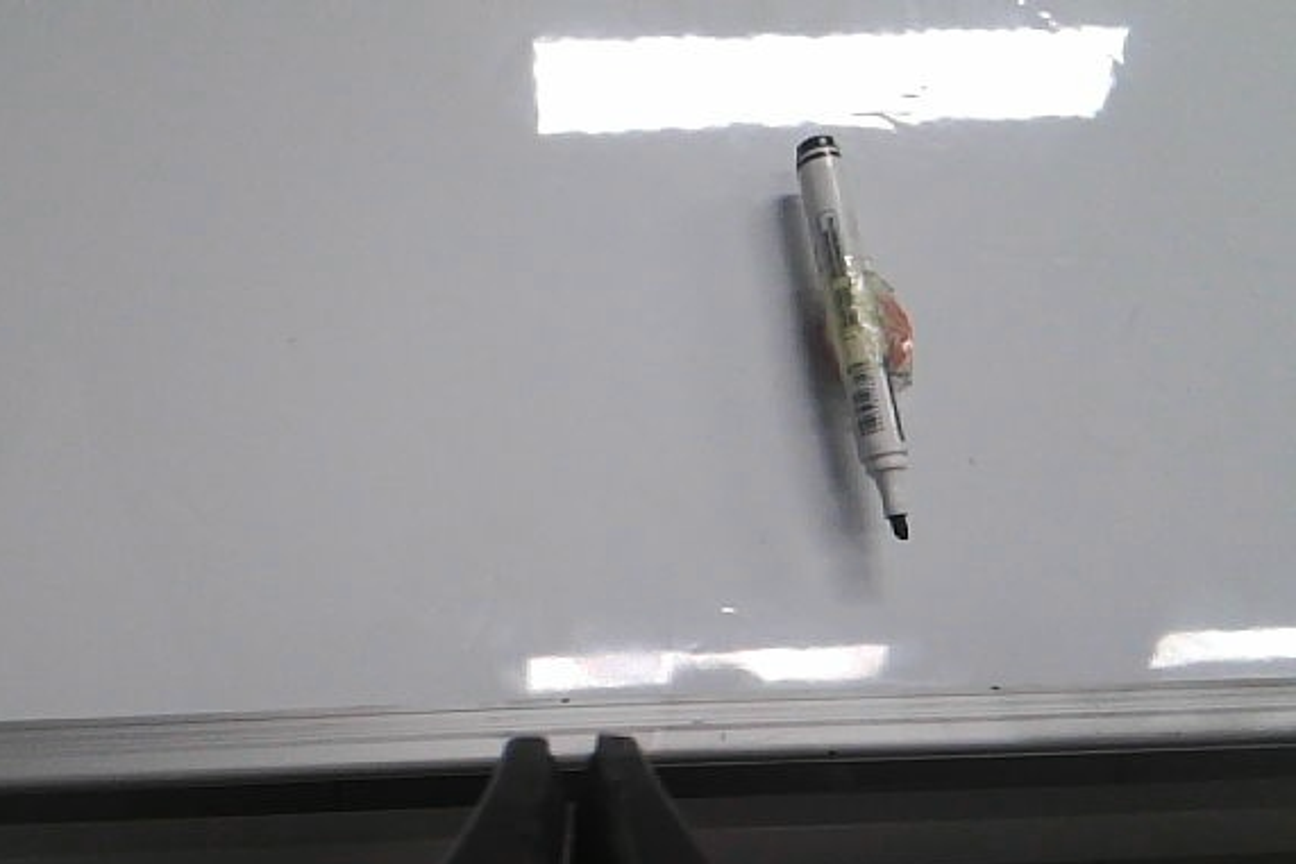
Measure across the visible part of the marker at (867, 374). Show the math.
True size ≈ 13.7 cm
Opposite edges: (811, 140), (907, 536)
Size in pixels = sqrt((907 - 811)^2 + (536 - 140)^2) = 407 px
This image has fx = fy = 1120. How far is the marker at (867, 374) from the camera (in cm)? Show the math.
Depth = focal length * true size / size in pixels = 1120 * 13.7 / 407 = 37.7 cm
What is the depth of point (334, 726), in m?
0.332
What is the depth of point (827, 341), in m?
0.378
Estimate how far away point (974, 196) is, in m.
0.397
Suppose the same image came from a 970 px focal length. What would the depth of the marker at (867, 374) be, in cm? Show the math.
Depth = focal length * true size / size in pixels = 970 * 13.7 / 407 = 32.7 cm
